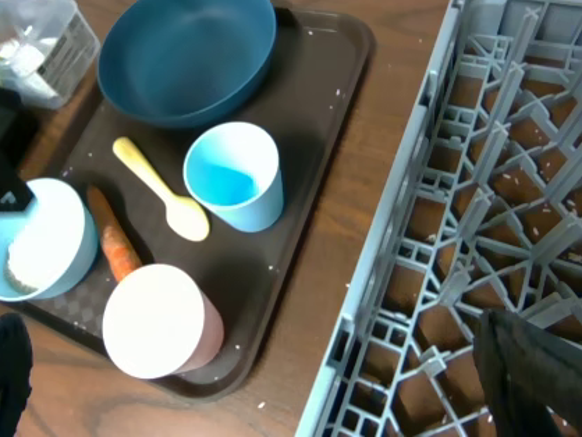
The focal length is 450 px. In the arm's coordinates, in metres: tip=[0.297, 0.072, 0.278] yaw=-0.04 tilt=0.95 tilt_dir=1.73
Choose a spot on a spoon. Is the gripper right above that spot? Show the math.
Spoon: pixel (187, 219)
Spot straight below the gripper: (333, 399)
Gap right in the picture ≈ -0.129 m
Gap up in the picture ≈ 0.160 m
Picture right, in the arm's axes = (cos(yaw), sin(yaw)) = (cos(-0.04), sin(-0.04)) = (0.999, -0.040)
Picture up, in the arm's axes = (-sin(yaw), cos(yaw)) = (0.040, 0.999)
Move = gap right × picture right + gap up × picture up = -0.129 × (0.999, -0.040) + 0.160 × (0.040, 0.999) = (-0.122, 0.165) m
Target = tip + move = (0.297, 0.072) + (-0.122, 0.165) = (0.175, 0.237) m
Length of the move = √((-0.122)² + 0.165²) = 0.205 m
Lined up (within 0.02 m)? 0.205 ≥ 0.02, so no
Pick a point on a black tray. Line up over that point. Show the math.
Black tray: pixel (237, 263)
Spot straight below the gripper: (333, 399)
Gap right in the picture ≈ -0.082 m
Gap up in the picture ≈ 0.115 m
Picture right, in the arm's axes = (cos(yaw), sin(yaw)) = (cos(-0.04), sin(-0.04)) = (0.999, -0.040)
Picture up, in the arm's axes = (-sin(yaw), cos(yaw)) = (0.040, 0.999)
Move = gap right × picture right + gap up × picture up = -0.082 × (0.999, -0.040) + 0.115 × (0.040, 0.999) = (-0.077, 0.118) m
Target = tip + move = (0.297, 0.072) + (-0.077, 0.118) = (0.220, 0.190) m
Length of the move = √((-0.077)² + 0.118²) = 0.141 m
Lined up before moving (within 0.02 m)? 0.141 ≥ 0.02, so no
